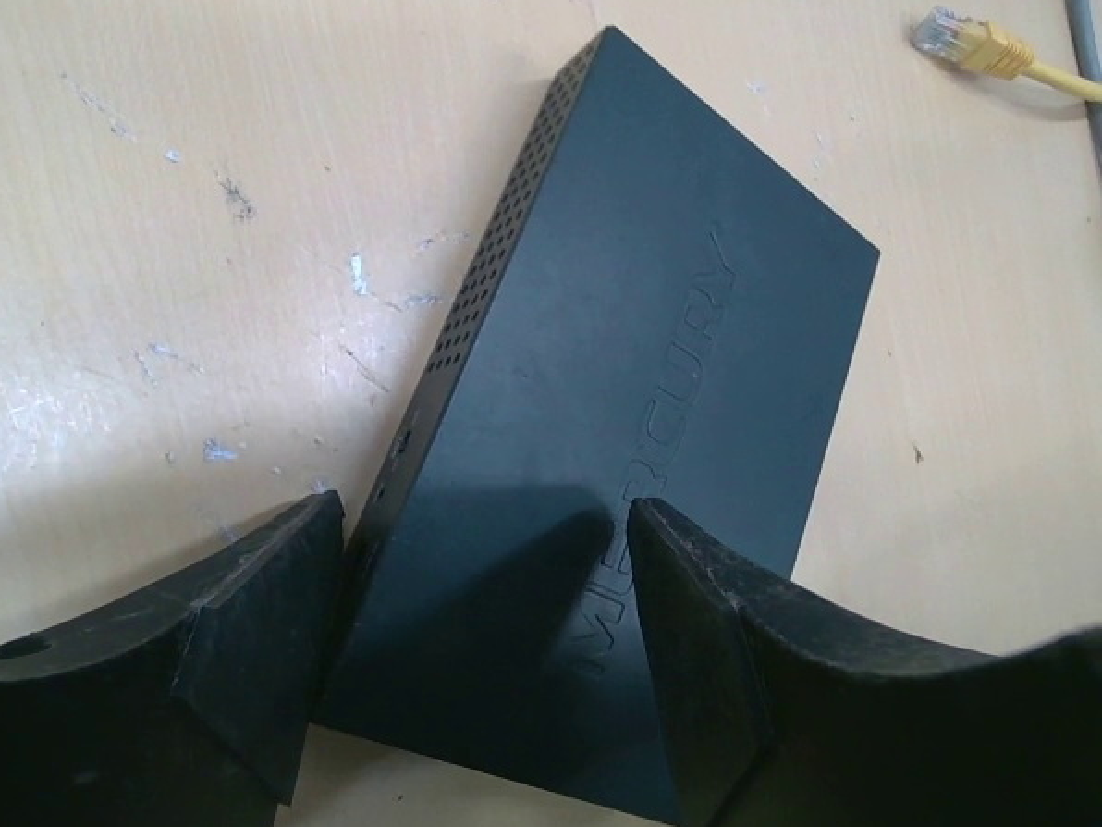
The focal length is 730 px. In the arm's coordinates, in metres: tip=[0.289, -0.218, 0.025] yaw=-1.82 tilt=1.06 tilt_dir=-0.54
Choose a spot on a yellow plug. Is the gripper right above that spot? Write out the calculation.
Yellow plug: at (977, 47)
Where the gripper would land: (487, 510)
Offset right in the picture ≈ 0.182 m
Offset up in the picture ≈ 0.155 m
Picture right, in the arm's axes = (cos(yaw), sin(yaw)) = (cos(-1.82), sin(-1.82)) = (-0.247, -0.969)
Picture up, in the arm's axes = (-sin(yaw), cos(yaw)) = (0.969, -0.247)
Move = offset right × picture right + offset up × picture up = 0.182 × (-0.247, -0.969) + 0.155 × (0.969, -0.247) = (0.105, -0.215) m
Goal = tip + move = (0.289, -0.218) + (0.105, -0.215) = (0.394, -0.433) m
Length of the move = √(0.105² + (-0.215)²) = 0.239 m
Lined up (within 0.02 m)? 0.239 ≥ 0.02, so no
